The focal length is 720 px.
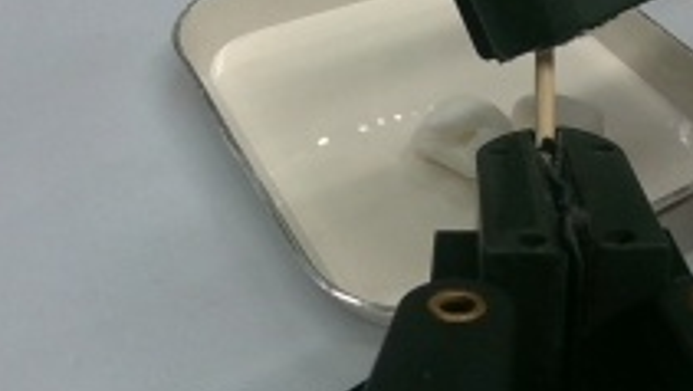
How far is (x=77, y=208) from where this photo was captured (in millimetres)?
218

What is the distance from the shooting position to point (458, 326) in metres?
0.069

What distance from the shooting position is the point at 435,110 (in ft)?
0.775

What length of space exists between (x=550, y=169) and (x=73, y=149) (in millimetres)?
178

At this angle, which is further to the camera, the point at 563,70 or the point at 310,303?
the point at 563,70

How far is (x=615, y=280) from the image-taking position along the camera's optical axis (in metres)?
0.074

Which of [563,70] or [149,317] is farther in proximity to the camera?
[563,70]

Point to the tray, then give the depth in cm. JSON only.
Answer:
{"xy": [257, 34], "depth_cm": 26.5}

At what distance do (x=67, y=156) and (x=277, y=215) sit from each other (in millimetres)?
80

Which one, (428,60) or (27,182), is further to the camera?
(428,60)

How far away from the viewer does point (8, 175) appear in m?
0.229

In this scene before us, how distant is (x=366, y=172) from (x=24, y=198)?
0.097 metres

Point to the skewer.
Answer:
[540, 83]

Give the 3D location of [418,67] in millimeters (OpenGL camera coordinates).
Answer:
(26, 46, -252)

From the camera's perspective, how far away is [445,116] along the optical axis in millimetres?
230

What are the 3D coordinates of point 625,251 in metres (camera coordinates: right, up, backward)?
(0.030, -0.006, -0.073)

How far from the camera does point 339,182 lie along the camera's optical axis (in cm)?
21.8

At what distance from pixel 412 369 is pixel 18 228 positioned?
0.178 meters

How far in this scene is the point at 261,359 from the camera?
0.183 m
